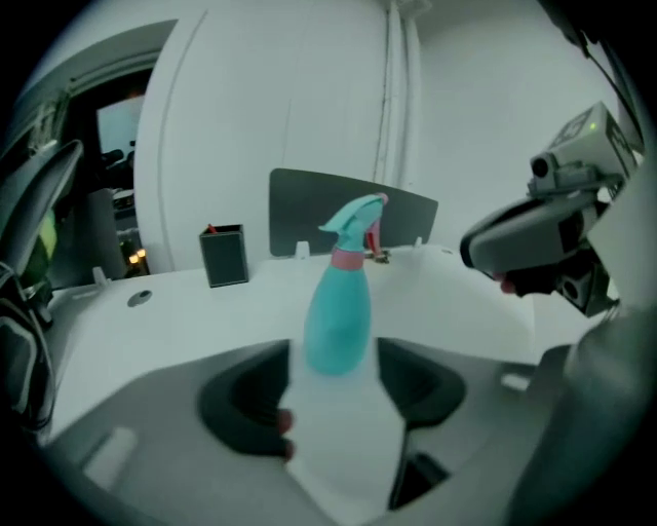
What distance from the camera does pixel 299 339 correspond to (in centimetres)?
21.0

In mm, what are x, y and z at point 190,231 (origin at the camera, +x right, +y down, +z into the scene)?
(-508, -112, 445)

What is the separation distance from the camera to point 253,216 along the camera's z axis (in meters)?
0.55

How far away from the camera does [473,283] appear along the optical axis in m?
0.41

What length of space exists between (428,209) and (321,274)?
0.60 meters

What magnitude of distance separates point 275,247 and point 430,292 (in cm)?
42.8

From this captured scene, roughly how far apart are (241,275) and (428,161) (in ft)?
3.37

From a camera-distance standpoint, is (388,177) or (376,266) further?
(388,177)

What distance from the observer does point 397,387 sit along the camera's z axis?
0.07 meters

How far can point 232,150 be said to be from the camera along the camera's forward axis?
0.42 m

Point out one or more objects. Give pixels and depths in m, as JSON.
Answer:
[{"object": "teal spray bottle", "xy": [338, 321], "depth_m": 0.141}]

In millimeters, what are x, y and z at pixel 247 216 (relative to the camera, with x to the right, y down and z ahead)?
(-315, -177, 539)

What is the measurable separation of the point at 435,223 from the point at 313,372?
0.92 metres

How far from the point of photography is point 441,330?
239 mm

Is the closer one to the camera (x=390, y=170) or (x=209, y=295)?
(x=209, y=295)

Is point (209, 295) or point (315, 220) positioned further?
point (315, 220)

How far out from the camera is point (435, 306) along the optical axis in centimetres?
30.1

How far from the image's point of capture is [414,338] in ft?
0.73
